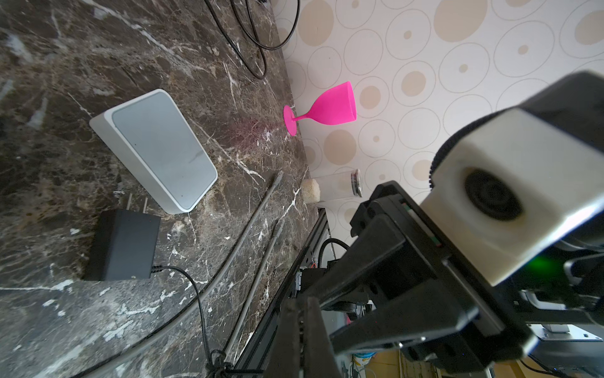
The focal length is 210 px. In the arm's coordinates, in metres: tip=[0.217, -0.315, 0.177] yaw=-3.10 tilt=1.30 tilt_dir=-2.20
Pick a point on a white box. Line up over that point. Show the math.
White box: at (157, 147)
Where the gripper would land: (86, 301)
Error right in the image ≈ 0.006 m
Error up in the image ≈ 0.121 m
Image right, in the arm's axes = (cos(yaw), sin(yaw)) = (cos(-3.10), sin(-3.10)) = (-0.999, -0.042)
Image up, in the arm's axes = (-sin(yaw), cos(yaw)) = (0.042, -0.999)
Move = error right · image right + error up · image up = 0.006 · (-0.999, -0.042) + 0.121 · (0.042, -0.999) = (-0.001, -0.121) m
New position = tip + move = (0.217, -0.315) + (-0.001, -0.121) = (0.216, -0.436) m
Distance to move = √((-0.001)² + (-0.121)²) = 0.121 m
Lined up before the move (within 0.02 m)? 0.121 ≥ 0.02, so no
